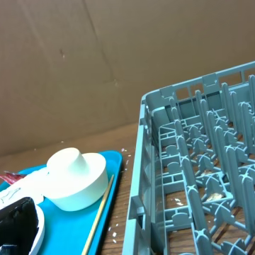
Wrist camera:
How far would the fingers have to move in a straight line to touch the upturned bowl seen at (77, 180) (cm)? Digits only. 30.3
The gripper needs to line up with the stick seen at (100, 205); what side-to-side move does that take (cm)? left by 7.3
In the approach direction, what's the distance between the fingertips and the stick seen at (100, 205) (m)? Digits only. 0.212
